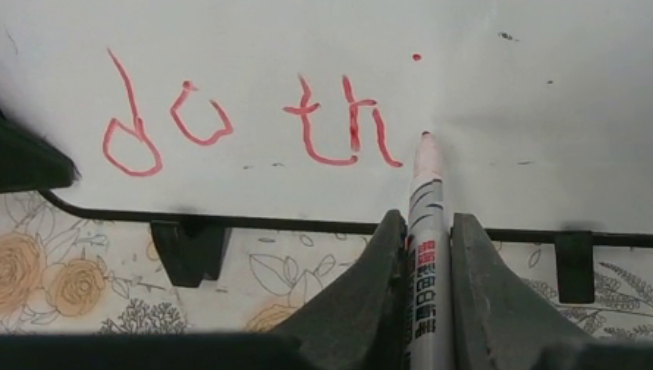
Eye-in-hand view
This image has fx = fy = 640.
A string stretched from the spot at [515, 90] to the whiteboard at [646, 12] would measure 1.8 in.
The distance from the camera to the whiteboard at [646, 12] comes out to 6.5 in.
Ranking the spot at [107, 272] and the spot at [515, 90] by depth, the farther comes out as the spot at [107, 272].
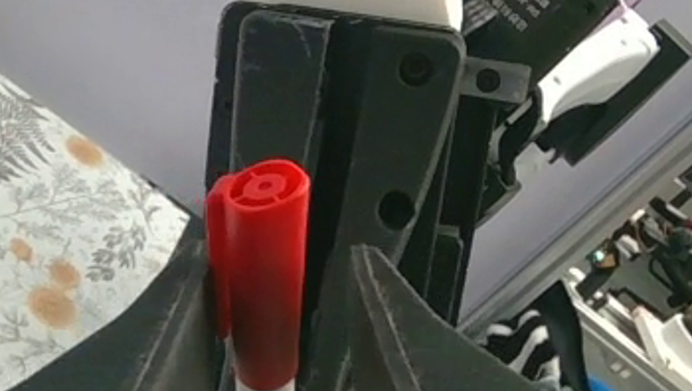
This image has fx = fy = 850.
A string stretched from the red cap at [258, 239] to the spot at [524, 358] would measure 34.1 in.
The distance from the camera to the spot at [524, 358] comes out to 37.2 in.
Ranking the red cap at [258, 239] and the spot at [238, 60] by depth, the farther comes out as the spot at [238, 60].
